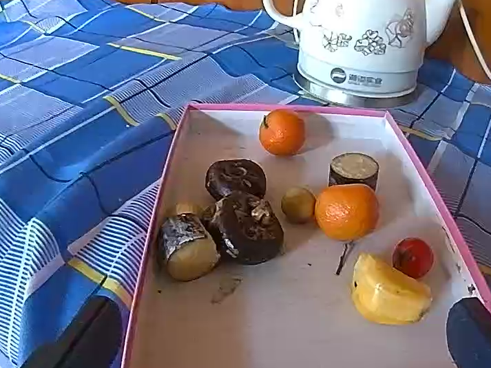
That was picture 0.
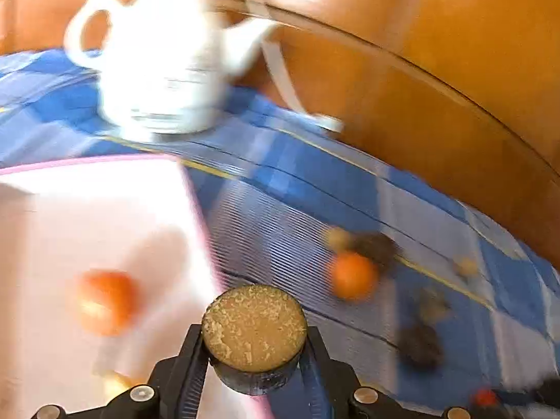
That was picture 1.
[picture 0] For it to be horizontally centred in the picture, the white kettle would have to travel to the left.
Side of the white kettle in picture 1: left.
